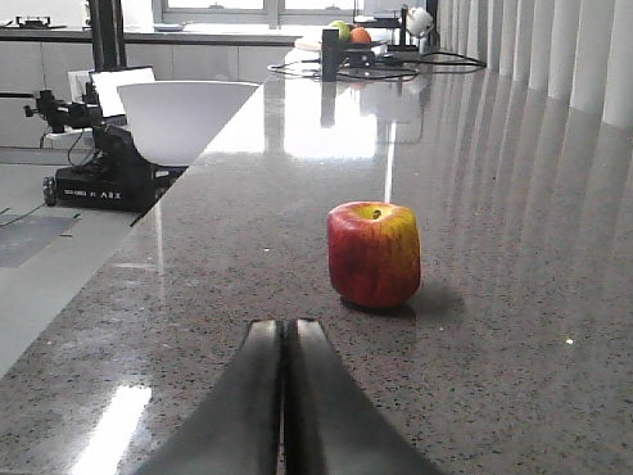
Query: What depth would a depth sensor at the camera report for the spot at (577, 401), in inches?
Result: ~13.2 inches
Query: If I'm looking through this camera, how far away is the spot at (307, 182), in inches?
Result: ~28.5 inches
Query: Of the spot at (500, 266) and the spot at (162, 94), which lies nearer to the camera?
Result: The spot at (500, 266)
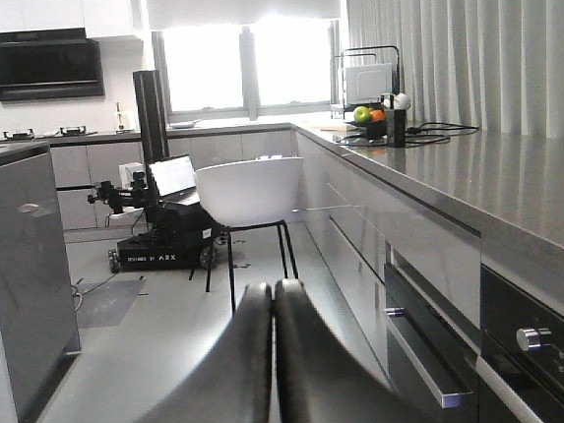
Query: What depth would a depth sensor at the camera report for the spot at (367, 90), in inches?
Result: ~125.8 inches
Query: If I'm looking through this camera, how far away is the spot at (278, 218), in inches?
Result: ~93.8 inches
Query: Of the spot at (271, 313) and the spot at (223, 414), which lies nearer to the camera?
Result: The spot at (223, 414)
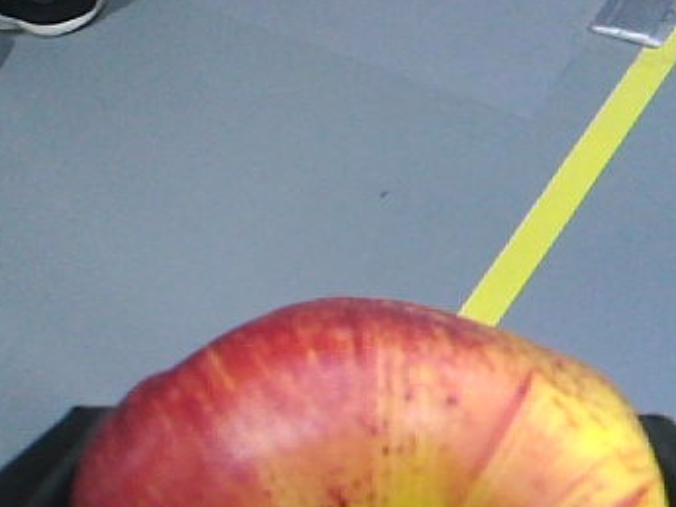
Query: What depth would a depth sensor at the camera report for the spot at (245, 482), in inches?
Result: ~3.7 inches
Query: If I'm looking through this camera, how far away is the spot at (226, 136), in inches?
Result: ~64.8 inches
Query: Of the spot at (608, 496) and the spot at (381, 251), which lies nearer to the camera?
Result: The spot at (608, 496)
